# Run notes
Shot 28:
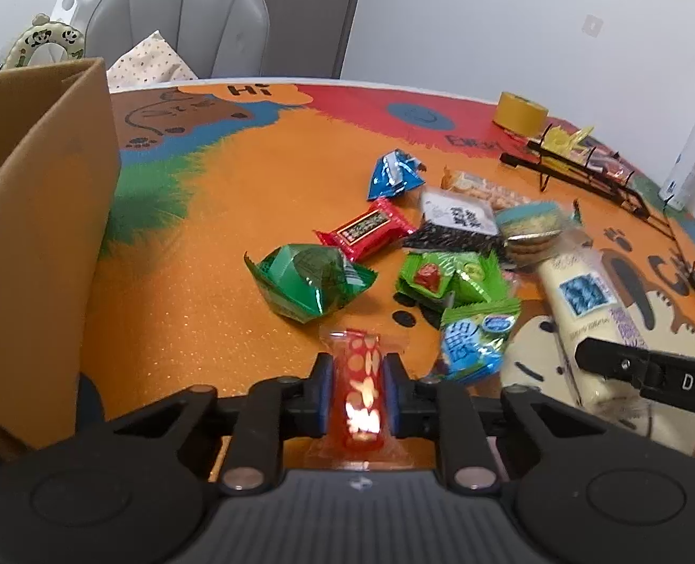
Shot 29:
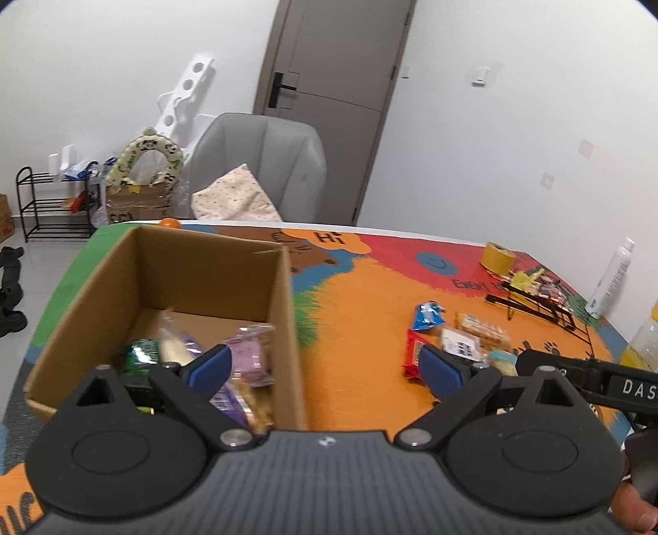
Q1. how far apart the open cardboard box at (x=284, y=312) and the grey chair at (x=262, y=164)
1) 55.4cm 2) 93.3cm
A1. 2) 93.3cm

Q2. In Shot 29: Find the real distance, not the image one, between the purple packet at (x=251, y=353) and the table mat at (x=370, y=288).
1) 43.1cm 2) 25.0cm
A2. 2) 25.0cm

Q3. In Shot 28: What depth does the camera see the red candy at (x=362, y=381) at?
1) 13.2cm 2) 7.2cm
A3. 1) 13.2cm

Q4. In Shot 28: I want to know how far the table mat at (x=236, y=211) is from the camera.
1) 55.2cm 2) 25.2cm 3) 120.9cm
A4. 2) 25.2cm

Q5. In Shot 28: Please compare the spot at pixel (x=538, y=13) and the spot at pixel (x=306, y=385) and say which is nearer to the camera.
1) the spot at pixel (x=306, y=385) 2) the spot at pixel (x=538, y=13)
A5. 1) the spot at pixel (x=306, y=385)

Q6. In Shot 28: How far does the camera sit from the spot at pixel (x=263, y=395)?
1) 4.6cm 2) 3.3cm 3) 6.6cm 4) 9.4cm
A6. 4) 9.4cm

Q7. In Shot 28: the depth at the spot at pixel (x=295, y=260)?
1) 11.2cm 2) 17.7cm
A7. 2) 17.7cm

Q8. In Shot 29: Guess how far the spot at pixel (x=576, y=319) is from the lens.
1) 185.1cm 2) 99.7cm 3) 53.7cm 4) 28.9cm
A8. 3) 53.7cm

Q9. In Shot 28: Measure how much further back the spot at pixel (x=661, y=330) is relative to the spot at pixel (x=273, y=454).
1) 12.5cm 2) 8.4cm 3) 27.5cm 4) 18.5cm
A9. 4) 18.5cm

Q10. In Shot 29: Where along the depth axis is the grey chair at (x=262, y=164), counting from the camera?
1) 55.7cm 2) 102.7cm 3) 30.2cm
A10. 2) 102.7cm

